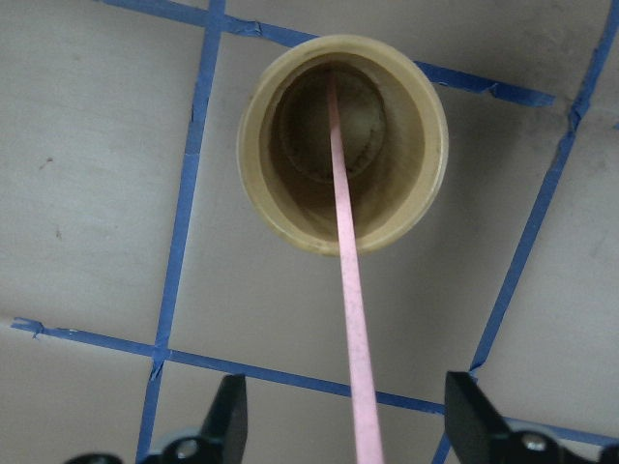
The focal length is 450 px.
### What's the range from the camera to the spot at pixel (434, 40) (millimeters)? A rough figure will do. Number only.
274

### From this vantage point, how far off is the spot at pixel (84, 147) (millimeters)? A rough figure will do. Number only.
295

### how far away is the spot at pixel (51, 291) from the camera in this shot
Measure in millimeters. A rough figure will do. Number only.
326

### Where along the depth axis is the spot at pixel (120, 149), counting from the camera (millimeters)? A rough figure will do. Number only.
296

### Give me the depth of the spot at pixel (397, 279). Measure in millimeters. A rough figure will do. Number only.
320

